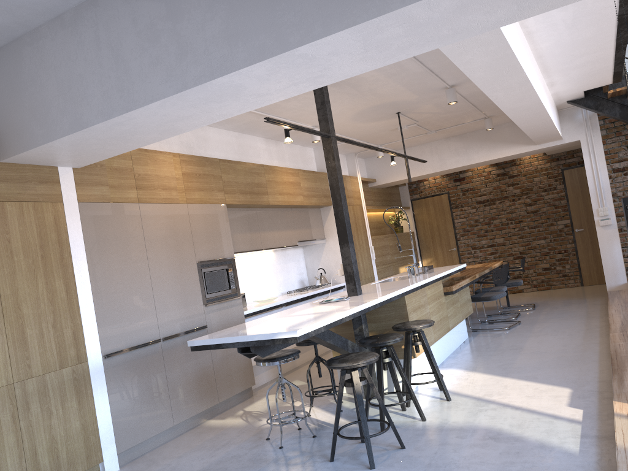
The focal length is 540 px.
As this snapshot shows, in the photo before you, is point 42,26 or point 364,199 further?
point 364,199

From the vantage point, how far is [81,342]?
12.7ft

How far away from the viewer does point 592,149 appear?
794cm

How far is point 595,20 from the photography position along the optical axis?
14.9 ft

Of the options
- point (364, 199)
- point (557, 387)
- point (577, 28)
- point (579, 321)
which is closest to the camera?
point (557, 387)

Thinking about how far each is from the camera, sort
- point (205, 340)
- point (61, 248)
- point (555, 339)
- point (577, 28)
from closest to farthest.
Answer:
point (205, 340) < point (61, 248) < point (577, 28) < point (555, 339)

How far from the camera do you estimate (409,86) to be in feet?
18.3

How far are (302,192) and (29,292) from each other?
159 inches

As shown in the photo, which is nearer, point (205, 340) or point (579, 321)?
point (205, 340)

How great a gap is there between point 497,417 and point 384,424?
0.78 m

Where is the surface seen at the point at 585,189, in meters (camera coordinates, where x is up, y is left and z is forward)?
(0.96, -4.77, 9.57)

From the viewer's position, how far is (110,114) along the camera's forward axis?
3.05 m

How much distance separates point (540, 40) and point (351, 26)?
3.20 meters

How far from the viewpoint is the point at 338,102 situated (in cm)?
574

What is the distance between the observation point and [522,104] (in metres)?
5.25

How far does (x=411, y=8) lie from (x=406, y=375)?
9.73ft

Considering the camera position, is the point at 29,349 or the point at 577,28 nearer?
the point at 29,349

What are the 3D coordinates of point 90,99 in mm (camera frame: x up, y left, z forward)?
(830, 1281, 3117)

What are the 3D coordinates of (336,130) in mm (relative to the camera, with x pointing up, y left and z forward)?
(1465, -297, 7015)

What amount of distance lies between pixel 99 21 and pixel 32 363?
85.4 inches

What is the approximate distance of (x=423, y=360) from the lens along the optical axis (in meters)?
5.15

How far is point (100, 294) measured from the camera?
4.08 meters

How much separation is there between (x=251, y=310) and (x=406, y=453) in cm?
270
